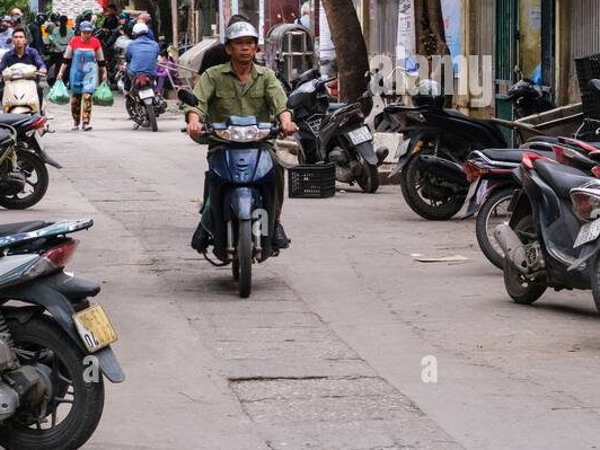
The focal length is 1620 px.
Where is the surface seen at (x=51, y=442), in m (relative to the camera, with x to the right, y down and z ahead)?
(-1.04, 0.91, 6.95)

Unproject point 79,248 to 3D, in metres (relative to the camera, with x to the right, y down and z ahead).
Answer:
(-1.82, 0.19, 13.59)

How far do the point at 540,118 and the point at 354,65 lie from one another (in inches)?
252

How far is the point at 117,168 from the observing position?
20747 millimetres

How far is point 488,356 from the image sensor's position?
31.0ft

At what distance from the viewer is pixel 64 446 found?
273 inches

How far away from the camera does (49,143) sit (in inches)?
968

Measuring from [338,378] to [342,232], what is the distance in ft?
19.7

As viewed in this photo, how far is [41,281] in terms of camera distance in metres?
6.90

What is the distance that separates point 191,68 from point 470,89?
5495 mm

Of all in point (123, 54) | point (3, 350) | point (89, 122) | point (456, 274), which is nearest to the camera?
point (3, 350)

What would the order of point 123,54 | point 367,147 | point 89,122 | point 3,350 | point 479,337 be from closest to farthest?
point 3,350 < point 479,337 < point 367,147 < point 89,122 < point 123,54

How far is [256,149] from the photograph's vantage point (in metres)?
11.4

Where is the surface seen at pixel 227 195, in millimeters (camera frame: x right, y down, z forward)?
(-509, -208, 11438)

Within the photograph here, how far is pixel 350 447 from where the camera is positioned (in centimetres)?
739

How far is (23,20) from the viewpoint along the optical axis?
49749 millimetres

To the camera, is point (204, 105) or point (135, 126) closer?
point (204, 105)

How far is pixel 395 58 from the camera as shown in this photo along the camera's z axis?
26982 millimetres

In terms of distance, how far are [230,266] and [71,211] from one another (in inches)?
151

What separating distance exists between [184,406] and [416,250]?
572 centimetres

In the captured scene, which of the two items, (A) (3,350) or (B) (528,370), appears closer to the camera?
(A) (3,350)

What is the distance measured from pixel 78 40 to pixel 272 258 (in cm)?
1446

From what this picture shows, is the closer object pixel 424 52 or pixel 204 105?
pixel 204 105
